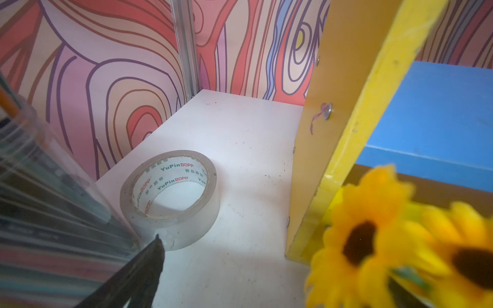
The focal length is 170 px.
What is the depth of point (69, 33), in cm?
21.9
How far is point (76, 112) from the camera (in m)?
0.240
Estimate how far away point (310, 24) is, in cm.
36.8
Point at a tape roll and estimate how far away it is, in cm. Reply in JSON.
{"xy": [175, 167], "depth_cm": 22.5}
